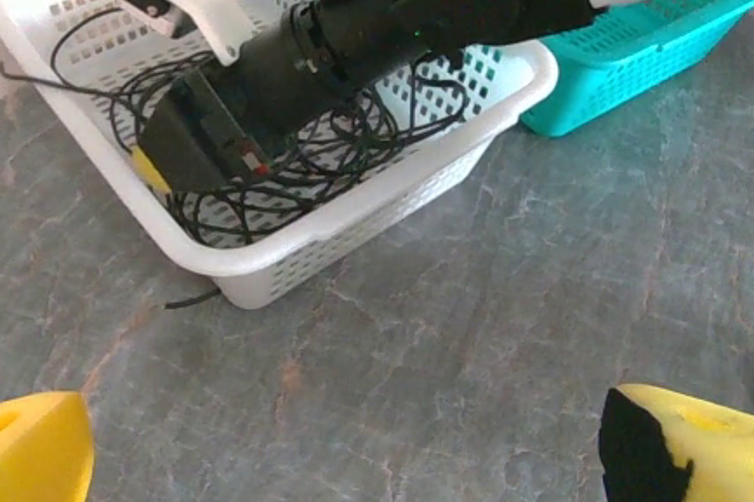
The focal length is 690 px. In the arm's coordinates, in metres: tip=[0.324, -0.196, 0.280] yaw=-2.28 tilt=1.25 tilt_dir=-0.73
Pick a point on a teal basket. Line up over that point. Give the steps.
Teal basket: at (638, 44)
Going straight down, the gripper lands: below the image
Gap right in the image ≈ 0.195 m
Gap up in the image ≈ 0.322 m
Image right, in the arm's axes = (cos(yaw), sin(yaw)) = (cos(-2.28), sin(-2.28)) = (-0.651, -0.759)
Image up, in the arm's axes = (-sin(yaw), cos(yaw)) = (0.759, -0.651)
Move = gap right * image right + gap up * image up = 0.195 * (-0.651, -0.759) + 0.322 * (0.759, -0.651) = (0.117, -0.358) m
Goal = tip + move = (0.324, -0.196) + (0.117, -0.358) = (0.441, -0.554) m
Length of the move = sqrt(0.117^2 + (-0.358)^2) = 0.377 m
Lined up before the move (within 0.02 m)? 0.377 >= 0.02, so no
